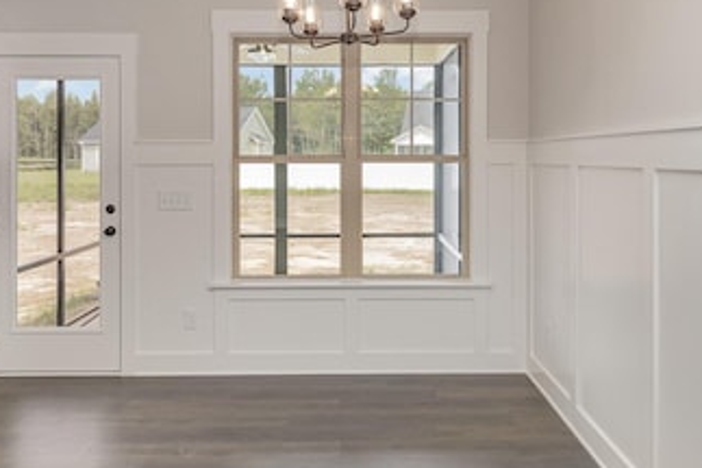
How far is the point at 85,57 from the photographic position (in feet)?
13.9

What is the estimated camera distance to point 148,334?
4402mm

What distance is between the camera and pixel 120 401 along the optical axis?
396 centimetres

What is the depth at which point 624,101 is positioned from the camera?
274cm

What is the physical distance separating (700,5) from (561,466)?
2061 millimetres

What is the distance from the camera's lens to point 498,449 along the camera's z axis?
10.9 feet

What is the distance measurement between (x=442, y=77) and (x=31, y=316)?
3.13 m

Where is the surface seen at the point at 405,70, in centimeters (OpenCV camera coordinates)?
(36, -110, 438)

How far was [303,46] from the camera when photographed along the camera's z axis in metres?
4.32

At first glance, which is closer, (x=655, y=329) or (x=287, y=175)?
(x=655, y=329)

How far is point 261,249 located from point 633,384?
2492 mm

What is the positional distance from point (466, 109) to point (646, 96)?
6.33ft

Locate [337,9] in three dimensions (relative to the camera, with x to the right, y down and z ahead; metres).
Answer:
(-0.08, -1.46, 4.22)

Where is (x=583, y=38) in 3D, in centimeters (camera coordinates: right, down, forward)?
(115, -97, 321)

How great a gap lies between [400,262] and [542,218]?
996 mm

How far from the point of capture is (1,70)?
13.9ft

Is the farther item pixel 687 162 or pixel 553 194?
pixel 553 194

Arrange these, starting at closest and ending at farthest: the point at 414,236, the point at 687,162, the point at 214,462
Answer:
the point at 687,162
the point at 214,462
the point at 414,236

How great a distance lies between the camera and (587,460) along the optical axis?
3187 mm

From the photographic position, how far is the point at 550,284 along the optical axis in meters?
3.89

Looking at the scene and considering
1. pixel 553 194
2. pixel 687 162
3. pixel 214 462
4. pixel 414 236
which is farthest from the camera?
pixel 414 236

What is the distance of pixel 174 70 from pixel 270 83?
62 centimetres
